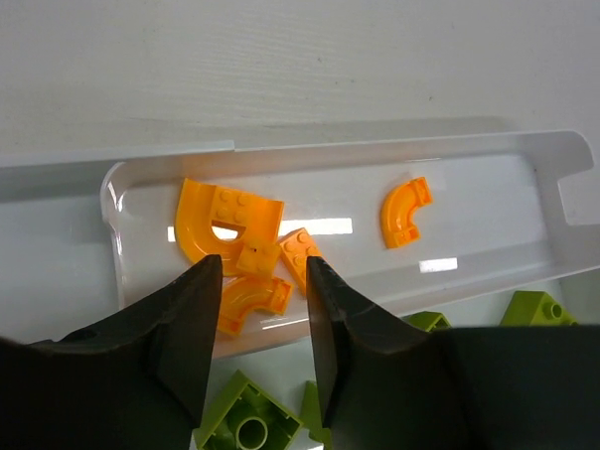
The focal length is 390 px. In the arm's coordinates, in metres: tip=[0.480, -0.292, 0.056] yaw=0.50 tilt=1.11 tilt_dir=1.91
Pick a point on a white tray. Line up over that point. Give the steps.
White tray: pixel (497, 233)
Spot straight below the gripper: (253, 269)
Error right in the image: about 0.156 m
Error up in the image: about 0.025 m
Image right, in the arm's axes = (cos(yaw), sin(yaw)) = (cos(0.50), sin(0.50)) = (0.878, 0.479)
Image up, in the arm's axes = (-sin(yaw), cos(yaw)) = (-0.479, 0.878)
Move = error right * image right + error up * image up = 0.156 * (0.878, 0.479) + 0.025 * (-0.479, 0.878) = (0.125, 0.097) m
New position = tip + move = (0.480, -0.292) + (0.125, 0.097) = (0.605, -0.195) m
Distance to move = sqrt(0.125^2 + 0.097^2) = 0.158 m
Lined up to begin with (within 0.02 m)? 0.158 >= 0.02, so no
